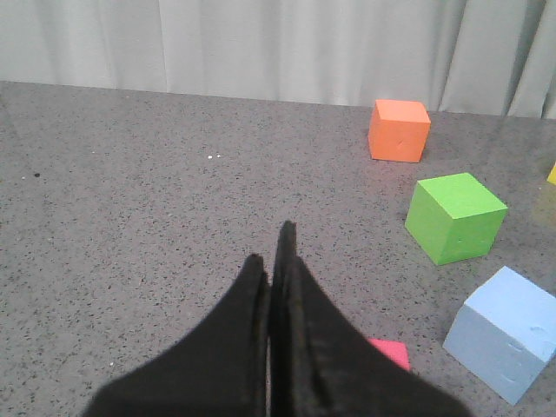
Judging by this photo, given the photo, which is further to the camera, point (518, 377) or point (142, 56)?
point (142, 56)

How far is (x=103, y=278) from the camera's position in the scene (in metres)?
0.39

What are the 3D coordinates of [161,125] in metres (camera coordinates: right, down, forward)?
(-0.170, -0.092, 0.617)

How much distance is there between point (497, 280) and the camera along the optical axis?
32.9 cm

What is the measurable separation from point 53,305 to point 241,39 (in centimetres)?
45.2

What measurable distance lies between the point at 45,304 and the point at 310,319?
14.11 inches

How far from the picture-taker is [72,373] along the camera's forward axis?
317 mm

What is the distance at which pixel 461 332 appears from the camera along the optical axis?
0.32 meters

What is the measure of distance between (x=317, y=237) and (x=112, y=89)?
0.47m

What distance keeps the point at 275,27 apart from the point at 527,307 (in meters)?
0.50

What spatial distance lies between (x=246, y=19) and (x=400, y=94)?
0.27 m

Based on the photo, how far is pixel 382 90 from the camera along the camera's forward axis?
2.240 feet

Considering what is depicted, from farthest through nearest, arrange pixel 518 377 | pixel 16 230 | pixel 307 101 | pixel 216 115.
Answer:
pixel 307 101, pixel 216 115, pixel 16 230, pixel 518 377

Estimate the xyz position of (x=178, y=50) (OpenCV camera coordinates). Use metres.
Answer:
(-0.155, -0.214, 0.663)

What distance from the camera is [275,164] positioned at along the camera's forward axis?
0.55m

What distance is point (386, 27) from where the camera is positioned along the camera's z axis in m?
0.62

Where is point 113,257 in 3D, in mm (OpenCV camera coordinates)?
(-158, 65, 410)

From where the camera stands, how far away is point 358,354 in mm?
68

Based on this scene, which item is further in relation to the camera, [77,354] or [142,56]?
[142,56]

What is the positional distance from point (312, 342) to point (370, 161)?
0.51m

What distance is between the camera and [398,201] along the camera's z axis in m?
0.50

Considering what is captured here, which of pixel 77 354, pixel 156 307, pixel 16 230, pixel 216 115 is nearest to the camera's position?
pixel 77 354
